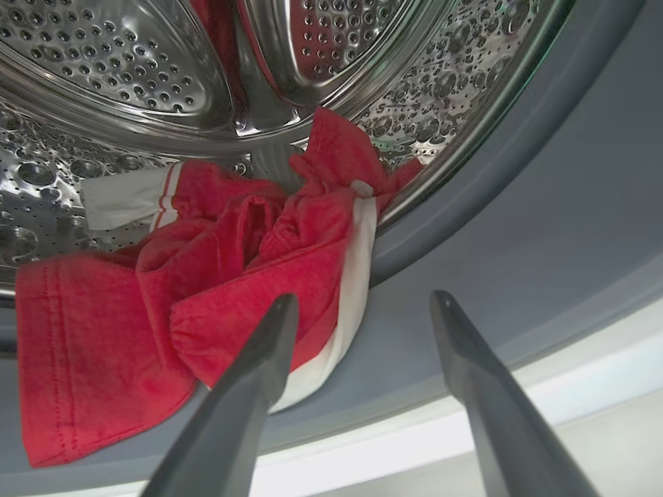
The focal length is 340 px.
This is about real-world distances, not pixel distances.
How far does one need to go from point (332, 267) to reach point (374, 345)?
3.4 cm

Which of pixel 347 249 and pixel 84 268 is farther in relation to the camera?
pixel 84 268

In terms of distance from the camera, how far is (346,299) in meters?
0.133

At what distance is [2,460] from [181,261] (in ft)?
0.305

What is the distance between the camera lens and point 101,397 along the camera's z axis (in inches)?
5.45

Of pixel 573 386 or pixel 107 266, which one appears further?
pixel 107 266

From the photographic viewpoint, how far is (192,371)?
14.2 cm

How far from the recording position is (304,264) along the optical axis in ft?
0.448

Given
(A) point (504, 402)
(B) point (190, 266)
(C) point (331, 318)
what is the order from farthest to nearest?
1. (B) point (190, 266)
2. (C) point (331, 318)
3. (A) point (504, 402)

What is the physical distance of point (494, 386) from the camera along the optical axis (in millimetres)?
63

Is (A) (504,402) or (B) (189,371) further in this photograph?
(B) (189,371)

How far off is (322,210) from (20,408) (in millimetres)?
138

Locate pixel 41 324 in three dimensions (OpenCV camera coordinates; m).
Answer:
(-0.124, 0.033, 0.150)

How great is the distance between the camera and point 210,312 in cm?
13.5

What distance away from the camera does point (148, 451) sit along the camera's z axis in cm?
13.2

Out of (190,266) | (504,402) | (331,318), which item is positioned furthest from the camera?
(190,266)

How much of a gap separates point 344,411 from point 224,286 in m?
0.066

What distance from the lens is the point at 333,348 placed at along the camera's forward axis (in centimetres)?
13.0

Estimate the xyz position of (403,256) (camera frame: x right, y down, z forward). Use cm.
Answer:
(3.0, 0.4, 13.7)

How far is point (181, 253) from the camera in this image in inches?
6.65

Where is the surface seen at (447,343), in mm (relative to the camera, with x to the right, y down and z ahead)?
(27, 22, 77)

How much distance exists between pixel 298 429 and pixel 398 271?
7.2 cm
